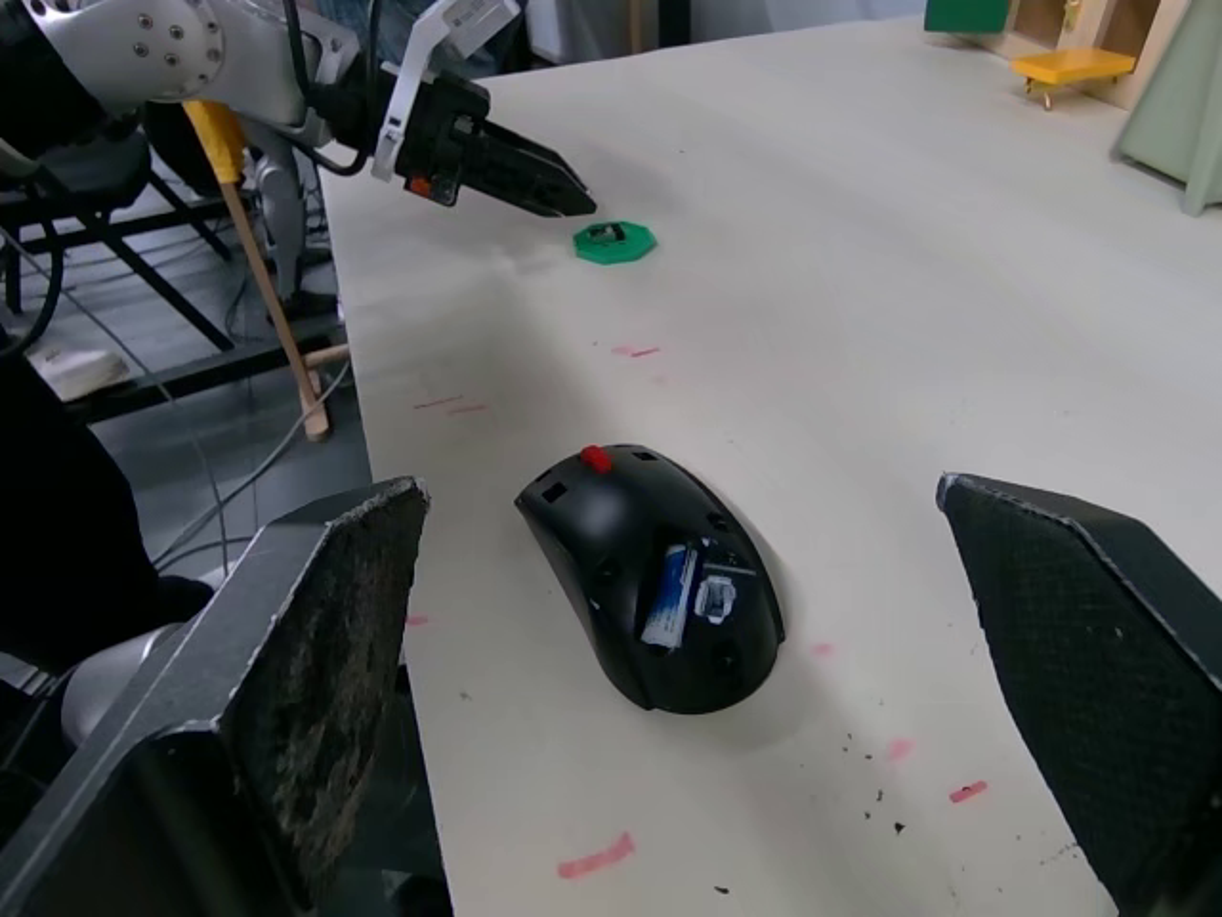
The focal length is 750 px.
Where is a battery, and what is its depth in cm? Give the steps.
Location: (671, 585)
Edge pixels: (659, 646), (681, 545)
Size in the image = sqrt((681 - 659)**2 + (646 - 545)**2) = 103 px
Actual size ~ 3.2 cm
Distance = focal length * actual size / size in the image = 750 * 3.2 / 103 = 23.3 cm
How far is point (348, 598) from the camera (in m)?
0.076
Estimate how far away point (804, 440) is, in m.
0.306
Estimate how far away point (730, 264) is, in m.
0.424
